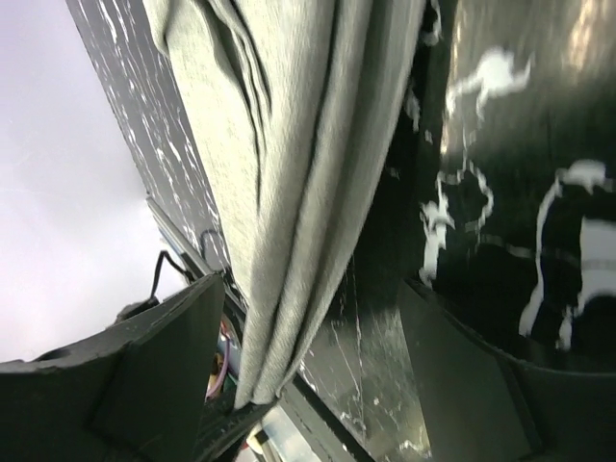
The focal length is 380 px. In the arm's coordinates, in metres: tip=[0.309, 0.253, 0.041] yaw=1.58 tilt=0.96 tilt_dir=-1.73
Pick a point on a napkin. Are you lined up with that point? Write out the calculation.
Napkin: pixel (289, 164)
Going straight down, the gripper lands at: (307, 284)
Offset right in the image ≈ 0.002 m
Offset up in the image ≈ 0.057 m
Image right, in the arm's axes = (cos(yaw), sin(yaw)) = (cos(1.58), sin(1.58)) = (-0.009, 1.000)
Image up, in the arm's axes = (-sin(yaw), cos(yaw)) = (-1.000, -0.009)
Move = offset right * image right + offset up * image up = 0.002 * (-0.009, 1.000) + 0.057 * (-1.000, -0.009) = (-0.057, 0.001) m
New position = tip + move = (0.309, 0.253) + (-0.057, 0.001) = (0.252, 0.254) m
Length of the move = sqrt((-0.057)^2 + 0.001^2) = 0.057 m
Lined up (within 0.02 m)? 0.057 >= 0.02, so no
